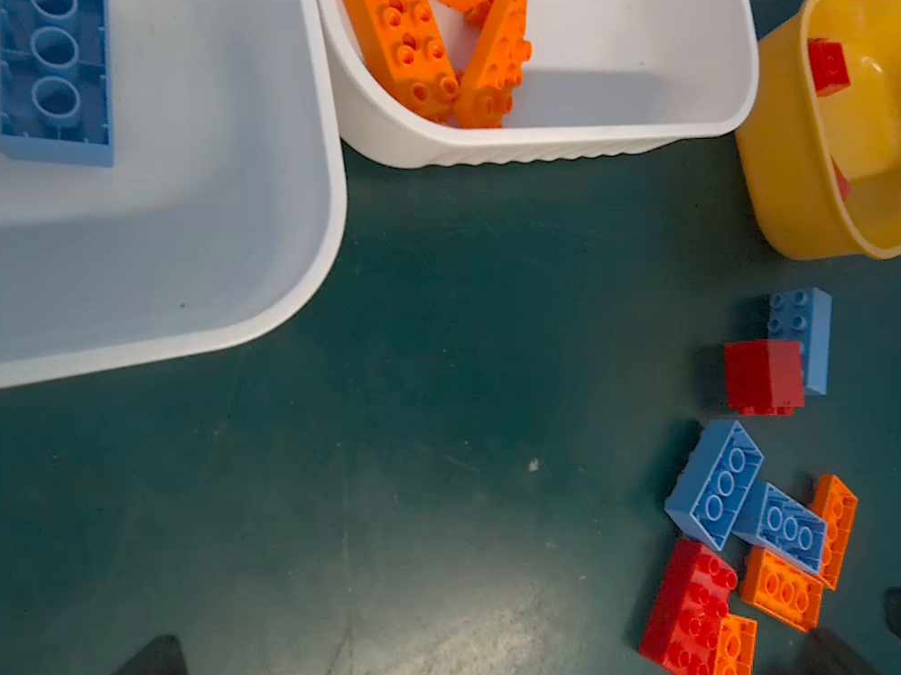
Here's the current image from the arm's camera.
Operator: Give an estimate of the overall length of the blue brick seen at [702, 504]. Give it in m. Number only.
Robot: 0.067
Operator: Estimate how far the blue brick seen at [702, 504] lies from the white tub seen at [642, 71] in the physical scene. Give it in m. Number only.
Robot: 0.239
